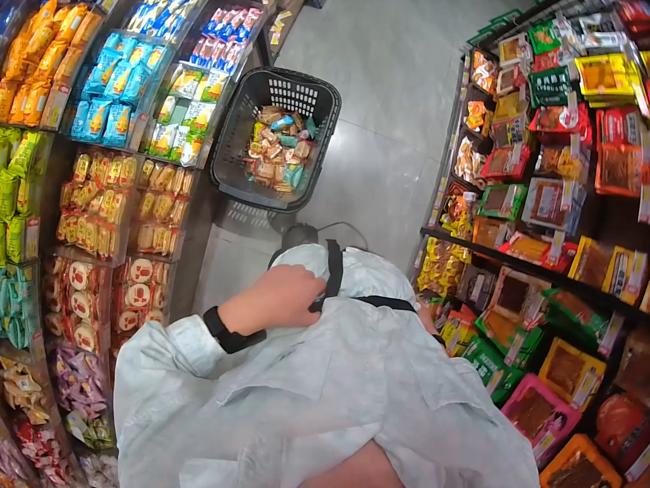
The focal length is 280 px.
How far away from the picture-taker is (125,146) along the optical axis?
0.509 m

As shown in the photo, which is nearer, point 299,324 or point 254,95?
point 299,324

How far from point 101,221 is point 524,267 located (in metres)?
1.294

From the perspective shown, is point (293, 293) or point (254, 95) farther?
point (254, 95)

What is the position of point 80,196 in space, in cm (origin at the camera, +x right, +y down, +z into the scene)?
(-63.6, -14.1, 51.9)

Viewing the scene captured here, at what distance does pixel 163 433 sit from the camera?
0.652 feet

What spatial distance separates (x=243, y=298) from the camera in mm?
369

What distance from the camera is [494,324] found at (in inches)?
35.25

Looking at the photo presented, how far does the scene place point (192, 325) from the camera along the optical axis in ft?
1.119

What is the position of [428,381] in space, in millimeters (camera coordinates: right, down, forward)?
(121, 154, 275)

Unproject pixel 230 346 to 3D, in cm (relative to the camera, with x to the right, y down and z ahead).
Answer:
(-13.1, 14.1, 35.4)

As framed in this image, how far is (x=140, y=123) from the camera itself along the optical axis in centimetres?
54.0

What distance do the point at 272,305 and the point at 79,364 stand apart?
0.744m

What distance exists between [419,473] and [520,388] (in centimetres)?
82.7

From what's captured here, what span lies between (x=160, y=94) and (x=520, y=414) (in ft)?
4.788

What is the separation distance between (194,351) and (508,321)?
1.011m

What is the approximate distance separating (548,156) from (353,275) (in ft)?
3.049

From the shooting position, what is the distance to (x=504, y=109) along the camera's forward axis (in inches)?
41.48

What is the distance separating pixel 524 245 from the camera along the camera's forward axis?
0.855 m

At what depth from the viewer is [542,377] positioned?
61.8 centimetres
